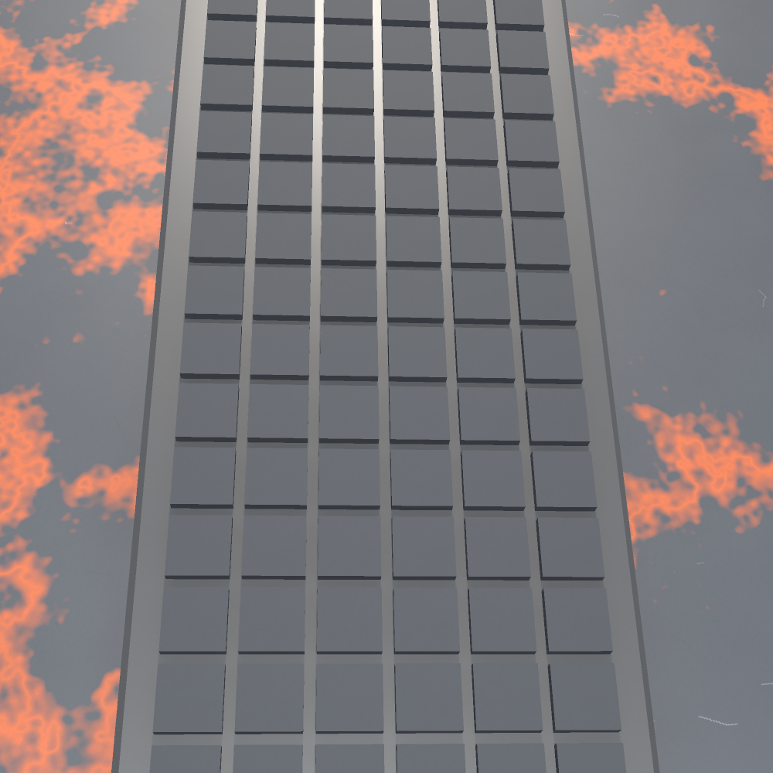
How far is the point at column 36, row 285 from where the picture was taken (centimeters)? Tell me briefly.
Close to 34.1 cm.
In this picture, how far from the camera is the point at column 293, row 151 (centimeters)? Answer in a sentence.
I'd estimate 34.9 cm.
What depth does the camera see the point at column 481, row 18 at (centimeters)? Answer in a sentence.
It's roughly 38.0 cm from the lens.
From where this photo was taken, how far away is the point at column 615, row 662 (centimeters)? Answer in a sentence.
The camera is 28.5 cm from the point at column 615, row 662.
If I drew a straight line from the point at column 293, row 151 to the point at column 438, row 520, how long would it be (centimeters)? Tell me briefly.
roughly 12.6 cm
Give me the depth of the point at column 438, row 520. (Unit: centimeters) Answer in a sentence.
The depth is 29.6 cm.
